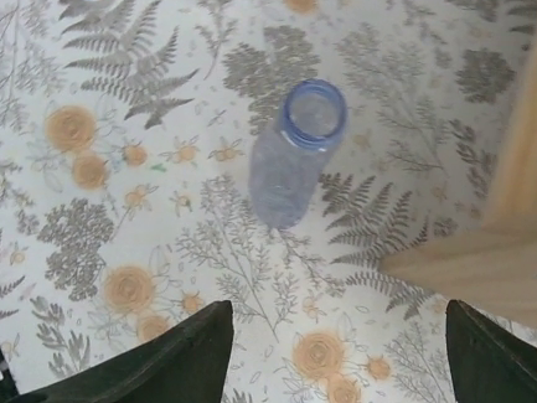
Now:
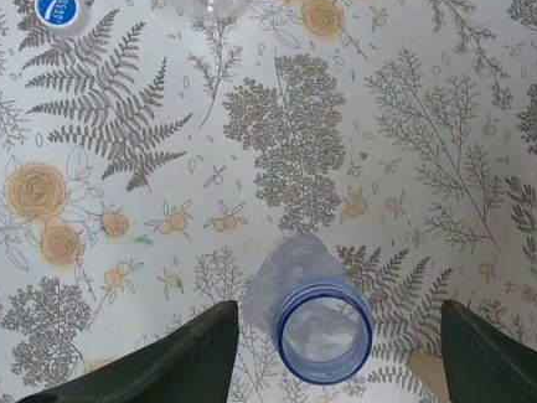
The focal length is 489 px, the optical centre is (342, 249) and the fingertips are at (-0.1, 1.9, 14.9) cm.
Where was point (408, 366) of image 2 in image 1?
[379, 271]
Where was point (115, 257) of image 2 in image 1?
[135, 181]
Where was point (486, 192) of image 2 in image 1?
[435, 132]
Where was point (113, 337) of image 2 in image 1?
[132, 248]
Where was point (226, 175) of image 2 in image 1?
[226, 117]
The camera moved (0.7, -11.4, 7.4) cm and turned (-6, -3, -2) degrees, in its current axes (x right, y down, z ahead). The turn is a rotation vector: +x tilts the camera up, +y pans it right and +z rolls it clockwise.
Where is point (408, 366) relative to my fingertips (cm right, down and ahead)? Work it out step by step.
Same point in image 1: (379, 271)
Lens distortion: small
Corrected for the turn = (379, 271) rotated by (6, 3, 2) degrees = (405, 221)
Shift in y = 221 − 366 = -145 px
Pixels from centre = 221 − 249 = -28 px
Depth = (focal length × move down − pixels from centre × move ahead) / shift = (489 × (-11.4) − (-28) × 7.4) / (-145) = (-5574.6 − (-207.2)) / (-145) = -5367.4 / (-145) = 37.0 cm
Right of the camera = (x − centre x) × depth / focal length = (408 − 342) × 37.0 / 489 = 5.0 cm
Down from the camera = (y − centre y) × depth / focal length = (366 − 249) × 37.0 / 489 = 8.9 cm
Offset = (right, down, depth) − fingertips = (5.0, 8.9, 37.0) − (-0.1, 1.9, 14.9) = (5.1, 7.0, 22.1) cm
Between the fingers? no
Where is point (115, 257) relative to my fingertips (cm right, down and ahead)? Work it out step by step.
Same point in image 1: (135, 181)
Lens distortion: small
Corrected for the turn = (135, 181) rotated by (6, 3, 2) degrees = (164, 123)
Shift in y = 123 − 257 = -134 px
Pixels from centre = 123 − 249 = -126 px
Depth = (focal length × move down − pixels from centre × move ahead) / shift = (489 × (-11.4) − (-126) × 7.4) / (-134) = (-5574.6 − (-932.4)) / (-134) = -4642.2 / (-134) = 34.6 cm
Right of the camera ≈ -16.2 cm
Down from the camera ≈ 0.5 cm
Offset = (right, down, depth) − fingertips = (-16.2, 0.5, 34.6) − (-0.1, 1.9, 14.9) = (-16.1, -1.4, 19.7) cm
Between the fingers? no
